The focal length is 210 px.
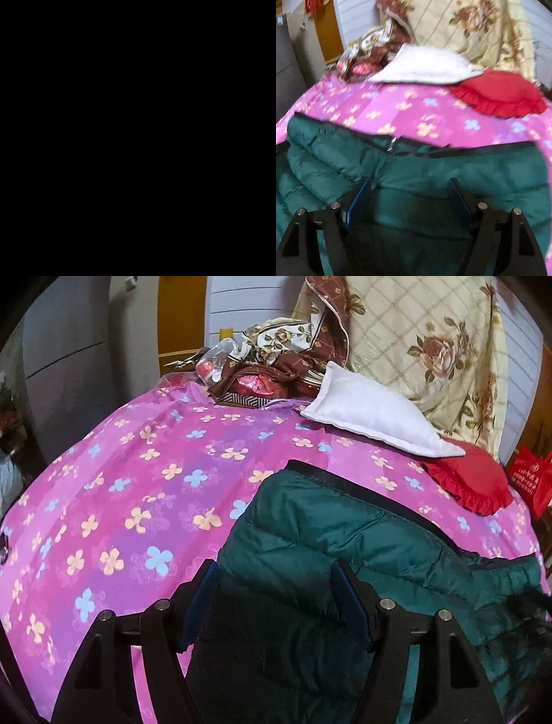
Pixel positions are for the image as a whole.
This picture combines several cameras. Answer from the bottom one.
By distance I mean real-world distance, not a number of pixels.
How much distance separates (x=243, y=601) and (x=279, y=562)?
0.03 meters

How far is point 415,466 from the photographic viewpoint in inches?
16.29

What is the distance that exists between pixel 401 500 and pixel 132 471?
483 mm

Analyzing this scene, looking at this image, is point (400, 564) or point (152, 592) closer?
point (400, 564)

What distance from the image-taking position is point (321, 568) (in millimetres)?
117

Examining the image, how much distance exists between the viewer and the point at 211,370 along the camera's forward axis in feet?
2.07

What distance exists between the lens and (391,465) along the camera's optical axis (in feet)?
1.31

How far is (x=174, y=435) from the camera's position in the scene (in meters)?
0.41

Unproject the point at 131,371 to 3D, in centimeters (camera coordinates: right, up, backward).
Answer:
(-100.3, 93.9, -98.0)

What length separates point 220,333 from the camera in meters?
0.69

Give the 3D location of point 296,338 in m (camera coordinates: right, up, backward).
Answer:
(0.073, 0.601, -0.577)

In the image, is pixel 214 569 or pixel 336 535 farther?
pixel 336 535

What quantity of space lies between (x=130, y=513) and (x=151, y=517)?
0.135ft

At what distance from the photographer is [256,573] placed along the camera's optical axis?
0.12m

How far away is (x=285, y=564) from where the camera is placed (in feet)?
0.39

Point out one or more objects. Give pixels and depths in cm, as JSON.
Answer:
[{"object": "white pillow", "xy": [373, 414], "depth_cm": 43.7}, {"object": "green puffer jacket", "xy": [311, 538], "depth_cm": 12.5}]

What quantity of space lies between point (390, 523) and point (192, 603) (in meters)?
0.12

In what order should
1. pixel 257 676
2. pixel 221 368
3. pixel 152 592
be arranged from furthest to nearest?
1. pixel 221 368
2. pixel 152 592
3. pixel 257 676
